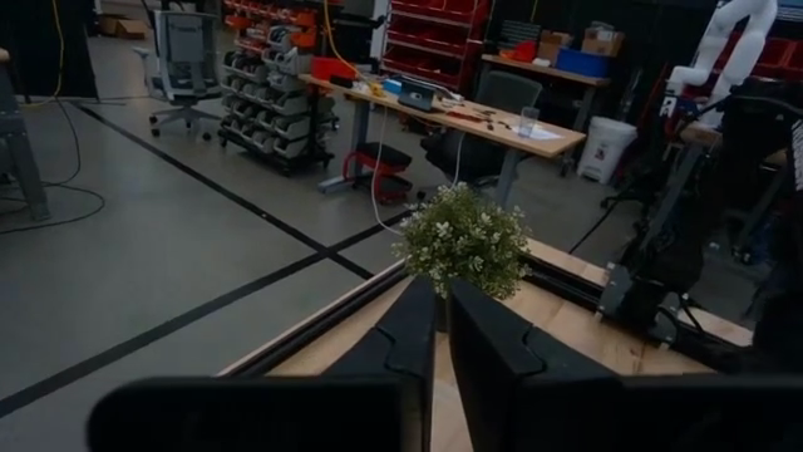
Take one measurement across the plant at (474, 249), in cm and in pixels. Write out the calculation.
Real span ≈ 18.4 cm
Edge pixels: (406, 219), (525, 273)
Span in the image = √((525 - 406)² + (273 - 219)²) = 131 px
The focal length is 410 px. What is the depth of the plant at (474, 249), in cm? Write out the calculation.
Distance from the camera = focal length × real span / span in the image = 410 × 18.4 / 131 = 57.6 cm
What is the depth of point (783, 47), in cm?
323.0
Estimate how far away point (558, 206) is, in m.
3.721
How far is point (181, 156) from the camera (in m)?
3.432
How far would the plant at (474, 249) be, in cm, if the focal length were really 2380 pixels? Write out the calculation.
Distance from the camera = focal length × real span / span in the image = 2380 × 18.4 / 131 = 334.3 cm
